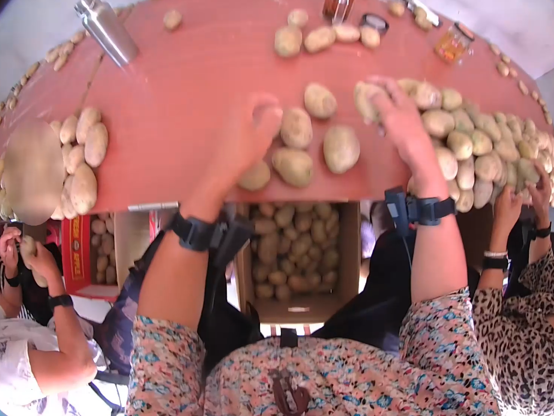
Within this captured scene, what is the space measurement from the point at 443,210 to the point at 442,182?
0.117 feet

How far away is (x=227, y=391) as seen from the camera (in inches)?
7.68

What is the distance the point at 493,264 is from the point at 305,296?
519 mm

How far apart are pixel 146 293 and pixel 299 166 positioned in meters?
0.271

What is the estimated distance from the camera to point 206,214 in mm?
243

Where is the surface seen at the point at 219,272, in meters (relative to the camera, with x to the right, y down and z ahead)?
(-0.078, 0.087, 0.297)

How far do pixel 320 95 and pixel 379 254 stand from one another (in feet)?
1.064

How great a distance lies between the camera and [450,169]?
29.5 cm

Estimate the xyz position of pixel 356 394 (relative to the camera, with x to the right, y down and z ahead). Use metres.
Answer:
(0.082, 0.194, 0.172)

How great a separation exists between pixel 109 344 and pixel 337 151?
2.111 feet

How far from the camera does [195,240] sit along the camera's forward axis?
24.2 centimetres

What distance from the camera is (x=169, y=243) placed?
0.790ft

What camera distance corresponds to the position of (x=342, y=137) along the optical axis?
1.079 feet

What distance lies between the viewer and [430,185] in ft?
0.773

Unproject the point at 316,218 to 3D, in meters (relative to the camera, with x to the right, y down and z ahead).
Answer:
(0.107, 0.027, 0.617)

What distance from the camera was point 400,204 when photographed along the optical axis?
286 millimetres

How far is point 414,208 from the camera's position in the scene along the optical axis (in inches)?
10.76
